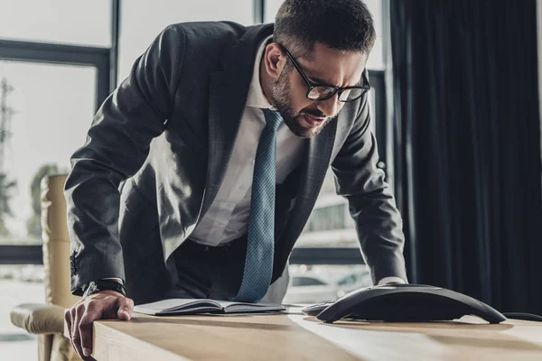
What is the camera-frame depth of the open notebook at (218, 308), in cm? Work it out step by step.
Opposite edges: (134, 306), (285, 307)
True size across the view ≈ 22.2 cm
Apparent size = √((285 − 134)² + (307 − 306)²) = 151 px
Focal length ≈ 680 px
Distance = focal length × true size ÷ apparent size = 680 × 22.2 ÷ 151 = 100.0 cm
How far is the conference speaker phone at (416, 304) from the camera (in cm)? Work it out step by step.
Opposite edges: (302, 310), (499, 311)
True size across the view ≈ 26.6 cm
Apparent size = √((499 − 302)² + (311 − 310)²) = 197 px
Distance = focal length × true size ÷ apparent size = 680 × 26.6 ÷ 197 = 91.8 cm
